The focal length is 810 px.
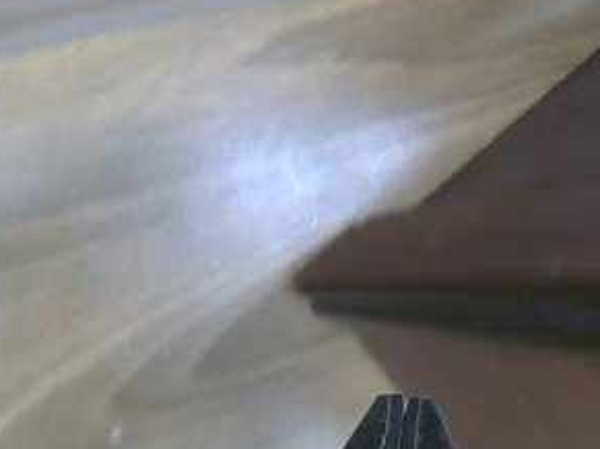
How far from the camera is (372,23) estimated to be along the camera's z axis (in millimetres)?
261

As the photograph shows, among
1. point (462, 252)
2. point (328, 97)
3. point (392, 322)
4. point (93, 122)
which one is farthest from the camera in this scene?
point (328, 97)

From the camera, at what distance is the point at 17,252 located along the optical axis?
8.66 inches

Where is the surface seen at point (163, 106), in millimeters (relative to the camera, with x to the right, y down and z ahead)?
(-36, -32, 236)

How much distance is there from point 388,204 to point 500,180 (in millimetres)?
41

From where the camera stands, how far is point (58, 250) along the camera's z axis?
22.4cm

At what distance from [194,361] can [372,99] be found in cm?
9.7

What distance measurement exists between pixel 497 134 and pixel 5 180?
152mm

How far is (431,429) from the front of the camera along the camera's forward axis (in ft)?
0.39

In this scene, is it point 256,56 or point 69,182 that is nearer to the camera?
point 69,182

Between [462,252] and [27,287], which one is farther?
[27,287]

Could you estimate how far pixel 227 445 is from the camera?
233 millimetres

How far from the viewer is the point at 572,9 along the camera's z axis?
0.949 ft

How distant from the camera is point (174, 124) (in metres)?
0.24

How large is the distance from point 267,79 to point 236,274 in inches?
2.29

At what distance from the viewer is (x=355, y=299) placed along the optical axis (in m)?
0.21

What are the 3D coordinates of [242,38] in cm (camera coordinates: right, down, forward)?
(-1.5, -5.3, 24.6)

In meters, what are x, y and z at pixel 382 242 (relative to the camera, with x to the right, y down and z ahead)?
(0.023, 0.005, 0.222)

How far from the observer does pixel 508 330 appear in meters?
0.16

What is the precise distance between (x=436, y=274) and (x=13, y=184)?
0.370 feet

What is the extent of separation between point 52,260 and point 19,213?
1.4 centimetres

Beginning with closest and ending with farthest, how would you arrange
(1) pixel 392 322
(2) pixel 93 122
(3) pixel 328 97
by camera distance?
(1) pixel 392 322 → (2) pixel 93 122 → (3) pixel 328 97

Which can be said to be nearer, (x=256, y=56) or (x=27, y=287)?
(x=27, y=287)
